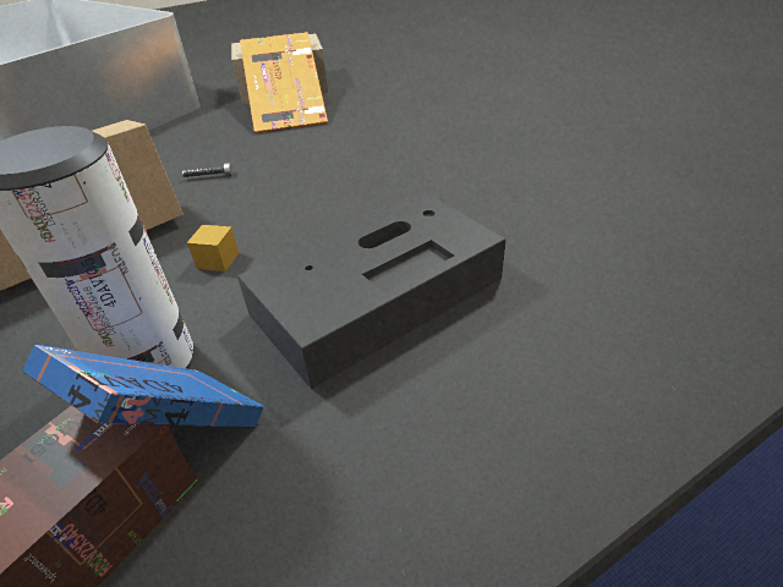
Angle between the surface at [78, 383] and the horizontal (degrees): 38
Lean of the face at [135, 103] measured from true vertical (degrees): 0
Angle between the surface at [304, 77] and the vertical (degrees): 62
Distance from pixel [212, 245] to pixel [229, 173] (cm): 14
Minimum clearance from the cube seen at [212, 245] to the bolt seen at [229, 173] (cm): 11
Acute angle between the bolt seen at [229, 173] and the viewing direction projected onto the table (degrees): 86
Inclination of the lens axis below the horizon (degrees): 40
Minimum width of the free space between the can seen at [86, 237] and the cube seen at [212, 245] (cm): 6
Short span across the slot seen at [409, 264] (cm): 2
